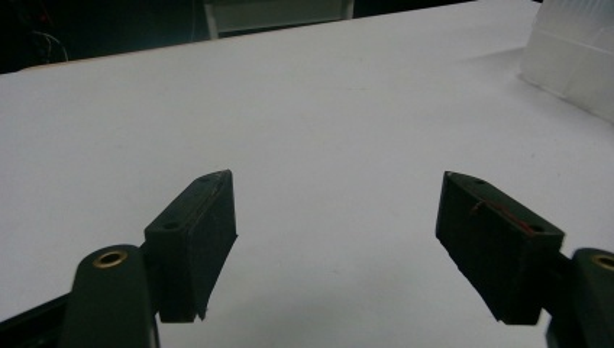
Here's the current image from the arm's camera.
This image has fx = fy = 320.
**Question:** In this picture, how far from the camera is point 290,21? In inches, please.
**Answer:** 62.1 inches

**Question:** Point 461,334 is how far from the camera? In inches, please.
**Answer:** 5.7 inches

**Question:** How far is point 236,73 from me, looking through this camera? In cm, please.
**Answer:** 33.1 centimeters

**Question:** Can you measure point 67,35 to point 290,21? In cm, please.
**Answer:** 103.9 centimeters

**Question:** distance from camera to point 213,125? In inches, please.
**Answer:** 10.4 inches

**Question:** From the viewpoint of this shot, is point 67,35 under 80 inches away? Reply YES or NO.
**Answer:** YES

